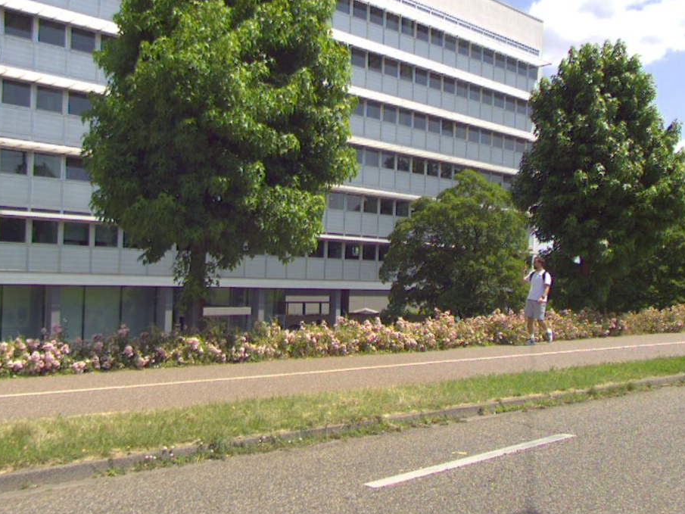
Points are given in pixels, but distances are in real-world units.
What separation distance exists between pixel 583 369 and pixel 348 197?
142ft

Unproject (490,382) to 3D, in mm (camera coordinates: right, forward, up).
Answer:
(1903, 10087, -1584)

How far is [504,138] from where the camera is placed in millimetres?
68352

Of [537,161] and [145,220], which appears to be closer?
[145,220]

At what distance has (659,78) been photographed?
799 inches

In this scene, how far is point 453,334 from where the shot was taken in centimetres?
1535

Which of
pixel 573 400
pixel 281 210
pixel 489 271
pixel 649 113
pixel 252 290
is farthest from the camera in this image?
pixel 252 290

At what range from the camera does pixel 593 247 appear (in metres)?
20.1

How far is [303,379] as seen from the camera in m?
10.1

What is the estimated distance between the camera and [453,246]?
41.3 m

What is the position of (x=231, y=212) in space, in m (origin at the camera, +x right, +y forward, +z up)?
(-1.84, 12.32, 0.71)

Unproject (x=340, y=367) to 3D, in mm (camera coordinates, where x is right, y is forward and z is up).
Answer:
(-60, 11493, -1620)

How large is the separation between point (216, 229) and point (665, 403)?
666 cm

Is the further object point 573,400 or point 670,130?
point 670,130

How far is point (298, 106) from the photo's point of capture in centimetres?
1261

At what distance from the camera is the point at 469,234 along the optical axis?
39344mm

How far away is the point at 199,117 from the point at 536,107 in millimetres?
13232

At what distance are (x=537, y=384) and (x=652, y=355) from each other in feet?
17.3

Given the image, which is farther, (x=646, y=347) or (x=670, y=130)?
(x=670, y=130)

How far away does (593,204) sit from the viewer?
806 inches

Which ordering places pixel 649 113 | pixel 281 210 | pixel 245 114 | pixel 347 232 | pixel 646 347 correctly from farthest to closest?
pixel 347 232
pixel 649 113
pixel 646 347
pixel 281 210
pixel 245 114

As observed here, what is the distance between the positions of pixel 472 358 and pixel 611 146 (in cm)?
908

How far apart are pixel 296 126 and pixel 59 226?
29329 millimetres
